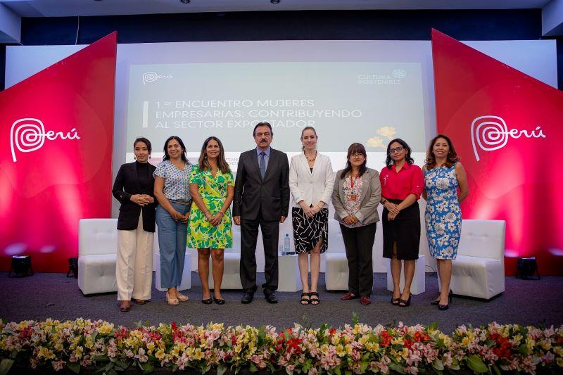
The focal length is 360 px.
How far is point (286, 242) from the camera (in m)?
4.266
